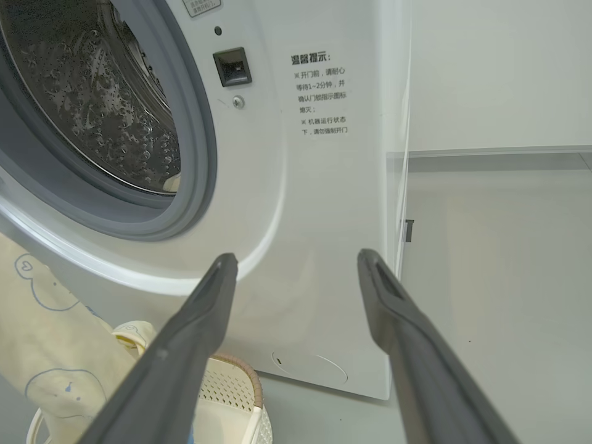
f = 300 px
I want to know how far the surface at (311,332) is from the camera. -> 0.343 meters
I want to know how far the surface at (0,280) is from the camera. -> 0.231 meters
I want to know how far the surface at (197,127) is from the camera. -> 0.235 meters
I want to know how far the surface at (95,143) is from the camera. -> 0.461 meters
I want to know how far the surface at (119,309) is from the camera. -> 0.491 meters
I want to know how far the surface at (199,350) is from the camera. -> 0.079 meters
